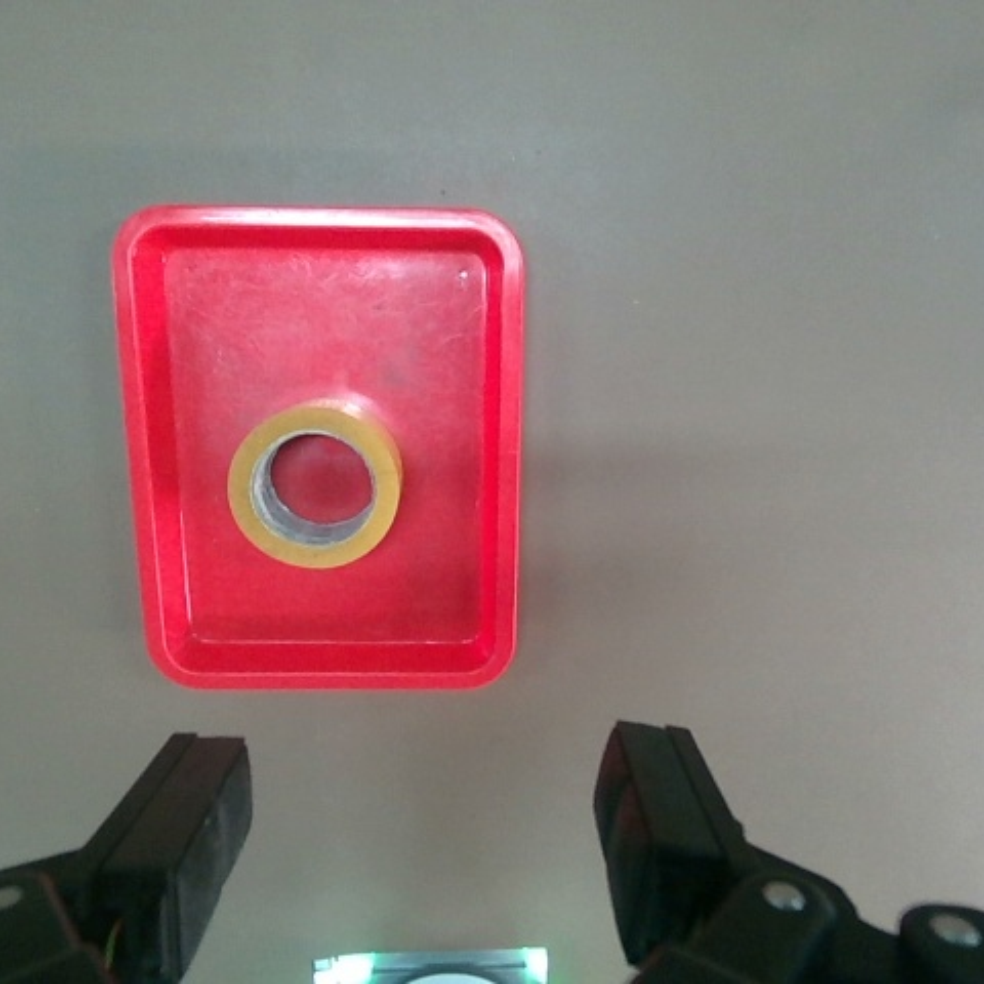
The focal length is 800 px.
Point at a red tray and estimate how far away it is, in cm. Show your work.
Pixel: (255, 312)
Endpoints: (317, 210), (317, 687)
Apparent span = 687 − 210 = 477 px
Real span ≈ 33.2 cm
Depth = focal length × real span ÷ apparent span = 800 × 33.2 ÷ 477 = 55.7 cm
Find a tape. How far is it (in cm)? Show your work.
Pixel: (300, 542)
Endpoints: (228, 483), (400, 483)
Apparent span = 400 − 228 = 172 px
Real span ≈ 11.2 cm
Depth = focal length × real span ÷ apparent span = 800 × 11.2 ÷ 172 = 52.1 cm
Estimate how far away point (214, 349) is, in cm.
54.5
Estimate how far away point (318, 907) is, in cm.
65.5
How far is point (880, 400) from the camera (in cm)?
56.8
